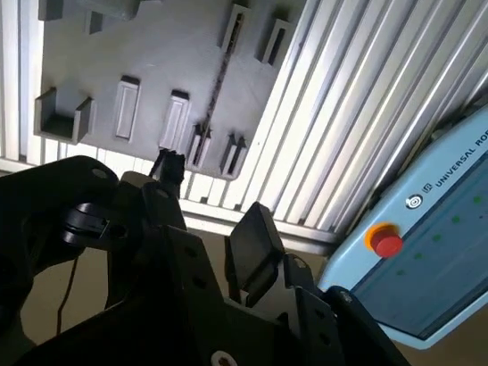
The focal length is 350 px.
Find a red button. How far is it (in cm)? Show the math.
Location: (385, 241)
Endpoints: (376, 232), (396, 254)
Size in pixels = √((396 - 376)² + (254 - 232)²) = 30 px
True size ≈ 3.0 cm
Distance = focal length · true size / size in pixels = 350 · 3.0 / 30 = 35.0 cm
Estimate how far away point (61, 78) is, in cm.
31.7
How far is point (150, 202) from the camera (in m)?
0.106
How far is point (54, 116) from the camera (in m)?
0.330
